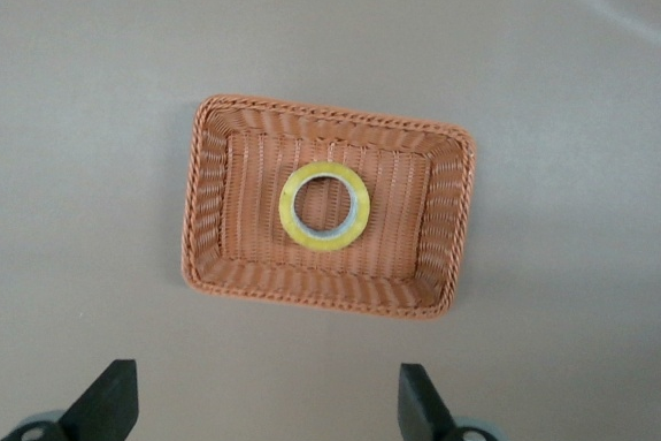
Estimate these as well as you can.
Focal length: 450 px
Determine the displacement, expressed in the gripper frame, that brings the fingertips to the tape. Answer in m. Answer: 0.049 m to the right, 0.001 m up, 0.398 m forward.
